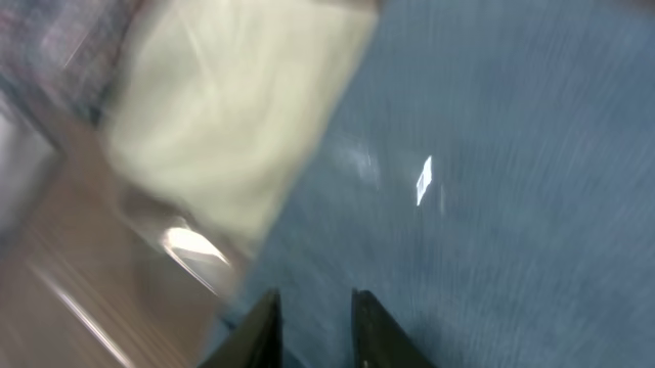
- the blue denim garment @ (504, 85) distance (gripper tips): 0.109 meters
